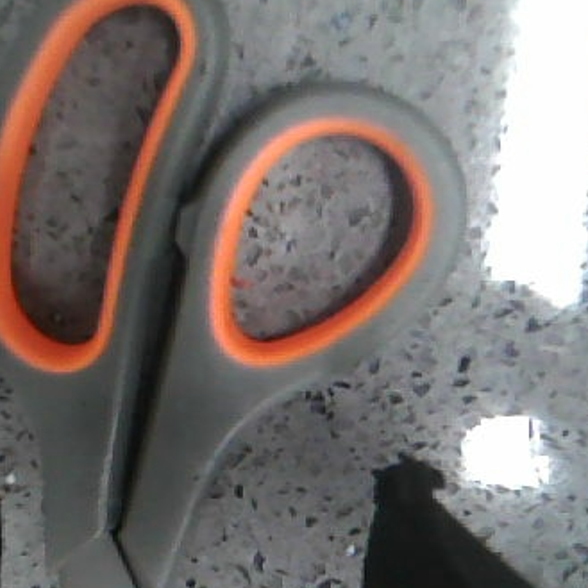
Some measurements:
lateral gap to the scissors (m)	left 0.008
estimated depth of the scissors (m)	0.153
